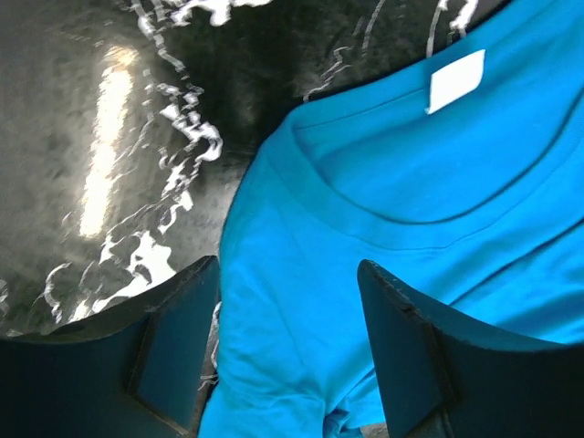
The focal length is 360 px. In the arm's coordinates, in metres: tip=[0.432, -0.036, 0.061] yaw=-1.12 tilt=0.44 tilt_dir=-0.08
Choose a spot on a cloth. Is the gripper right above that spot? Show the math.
Cloth: at (459, 196)
Where the gripper would land: (271, 222)
Gap right in the image ≈ 0.112 m
Gap up in the image ≈ 0.004 m
Image right, in the arm's axes = (cos(yaw), sin(yaw)) = (cos(-1.12), sin(-1.12)) = (0.436, -0.900)
Image up, in the arm's axes = (-sin(yaw), cos(yaw)) = (0.900, 0.436)
Move = gap right × image right + gap up × image up = 0.112 × (0.436, -0.900) + 0.004 × (0.900, 0.436) = (0.052, -0.099) m
New position = tip + move = (0.432, -0.036) + (0.052, -0.099) = (0.484, -0.135) m
Length of the move = √(0.052² + (-0.099)²) = 0.112 m
Lined up (within 0.02 m)? 0.112 ≥ 0.02, so no
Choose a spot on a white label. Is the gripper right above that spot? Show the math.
White label: at (459, 78)
Where the gripper would land: (271, 222)
Gap right in the image ≈ 0.090 m
Gap up in the image ≈ 0.070 m
Image right, in the arm's axes = (cos(yaw), sin(yaw)) = (cos(-1.12), sin(-1.12)) = (0.436, -0.900)
Image up, in the arm's axes = (-sin(yaw), cos(yaw)) = (0.900, 0.436)
Move = gap right × image right + gap up × image up = 0.090 × (0.436, -0.900) + 0.070 × (0.900, 0.436) = (0.102, -0.050) m
New position = tip + move = (0.432, -0.036) + (0.102, -0.050) = (0.534, -0.086) m
Length of the move = √(0.102² + (-0.050)²) = 0.114 m
Lined up (within 0.02 m)? 0.114 ≥ 0.02, so no
